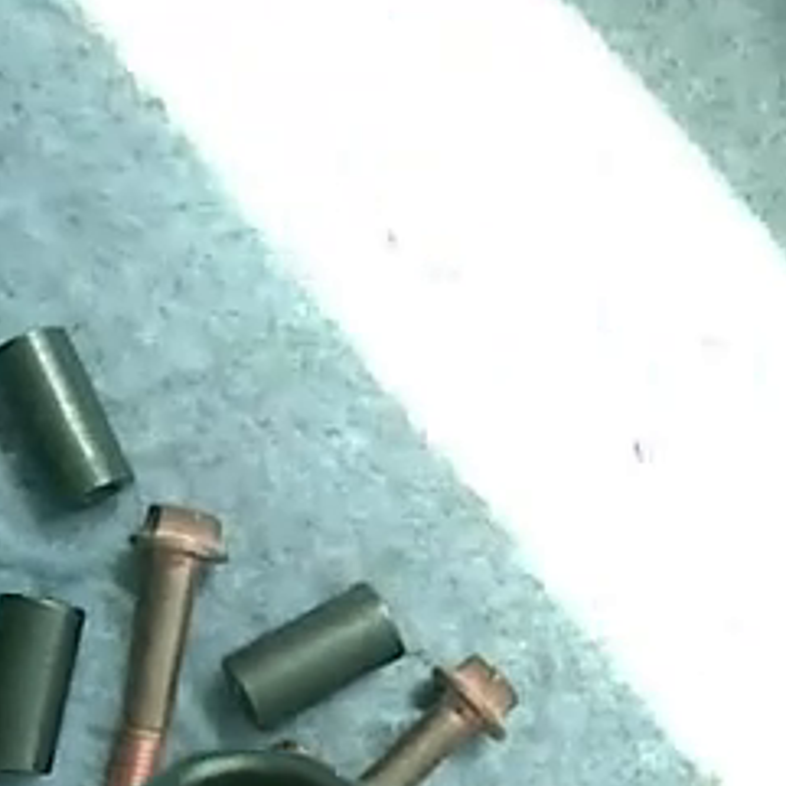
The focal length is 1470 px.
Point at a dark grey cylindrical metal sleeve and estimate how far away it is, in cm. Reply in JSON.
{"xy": [40, 373], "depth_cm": 28.9}
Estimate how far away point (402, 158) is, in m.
0.322
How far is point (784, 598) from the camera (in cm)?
32.9
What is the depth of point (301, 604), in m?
0.310
